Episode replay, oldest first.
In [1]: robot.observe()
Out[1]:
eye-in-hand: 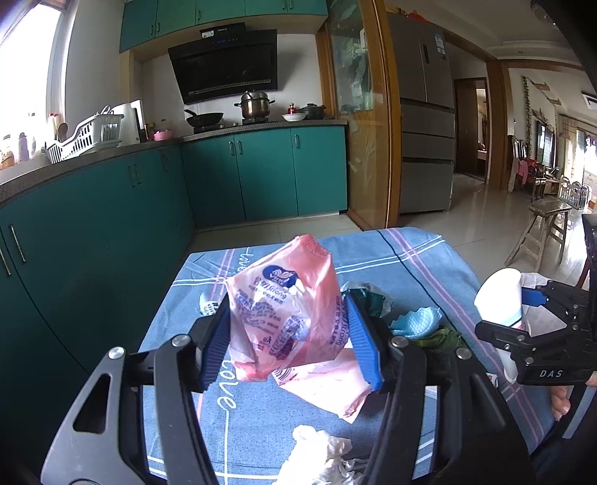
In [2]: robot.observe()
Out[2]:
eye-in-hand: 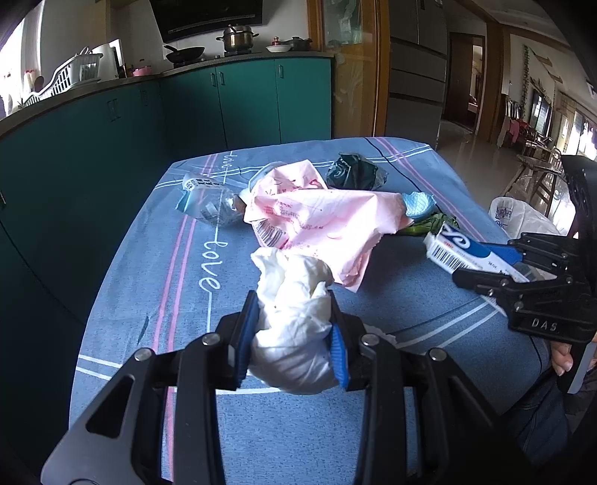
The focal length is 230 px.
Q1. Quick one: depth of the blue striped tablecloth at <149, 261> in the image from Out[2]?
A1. Around 0.22 m.

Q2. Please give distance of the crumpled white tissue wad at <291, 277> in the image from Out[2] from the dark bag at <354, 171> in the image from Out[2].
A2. I get 0.15 m.

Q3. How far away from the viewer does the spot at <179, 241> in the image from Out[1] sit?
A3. 1.40 m from the camera.

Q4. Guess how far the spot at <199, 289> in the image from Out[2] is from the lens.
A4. Somewhere near 0.19 m.

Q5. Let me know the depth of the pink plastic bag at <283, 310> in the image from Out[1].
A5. Roughly 0.10 m from the viewpoint.

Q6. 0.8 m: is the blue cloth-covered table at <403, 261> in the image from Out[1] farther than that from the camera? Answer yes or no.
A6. No.

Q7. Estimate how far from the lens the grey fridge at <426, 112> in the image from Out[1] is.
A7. The grey fridge at <426, 112> in the image from Out[1] sits about 1.41 m away.

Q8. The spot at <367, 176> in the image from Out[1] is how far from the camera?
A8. Close to 1.46 m.

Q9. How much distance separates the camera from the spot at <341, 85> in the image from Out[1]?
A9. I'd estimate 1.52 m.

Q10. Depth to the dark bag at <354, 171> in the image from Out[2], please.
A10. It's 0.21 m away.

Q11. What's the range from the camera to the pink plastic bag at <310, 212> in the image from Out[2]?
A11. I'd say 0.16 m.

